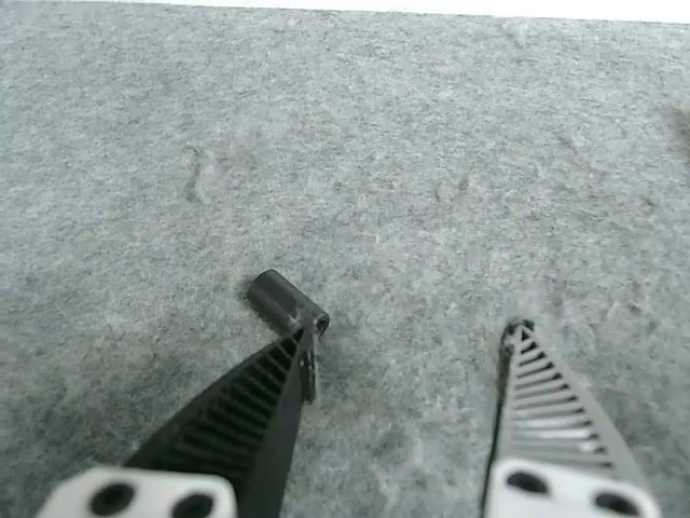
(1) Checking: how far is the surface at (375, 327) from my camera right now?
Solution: 209 mm
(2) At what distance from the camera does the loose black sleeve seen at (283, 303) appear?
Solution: 202 mm
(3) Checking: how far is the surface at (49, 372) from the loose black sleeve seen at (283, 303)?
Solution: 98 mm
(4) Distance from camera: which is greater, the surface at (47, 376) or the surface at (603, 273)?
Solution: the surface at (603, 273)
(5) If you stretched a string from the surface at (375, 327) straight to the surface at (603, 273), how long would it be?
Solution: 111 mm
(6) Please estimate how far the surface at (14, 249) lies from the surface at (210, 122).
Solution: 128 mm
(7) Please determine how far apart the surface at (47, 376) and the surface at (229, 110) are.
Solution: 185 mm
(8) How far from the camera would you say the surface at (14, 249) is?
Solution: 236 mm
